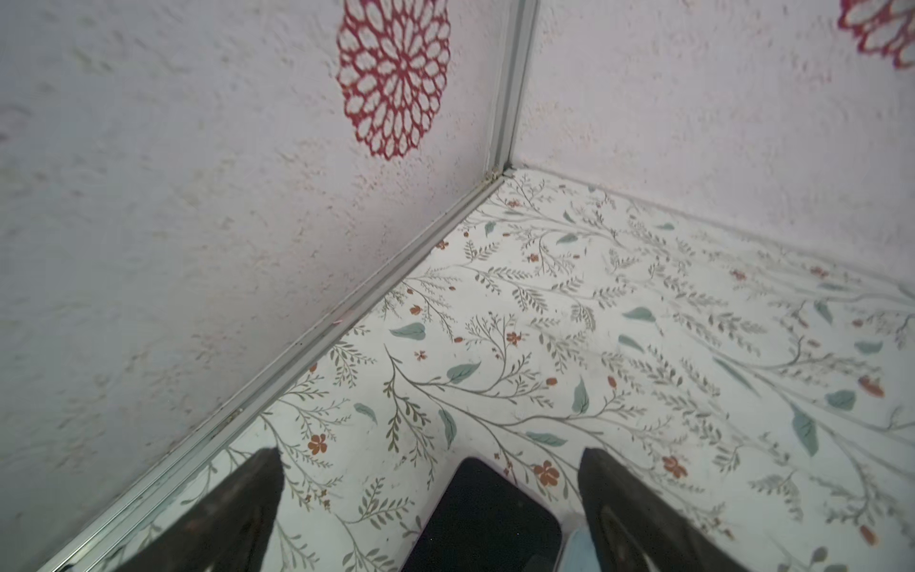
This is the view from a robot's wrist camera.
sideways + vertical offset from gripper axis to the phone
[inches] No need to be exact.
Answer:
2 right, 5 down
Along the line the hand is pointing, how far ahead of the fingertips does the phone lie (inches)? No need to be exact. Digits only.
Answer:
2
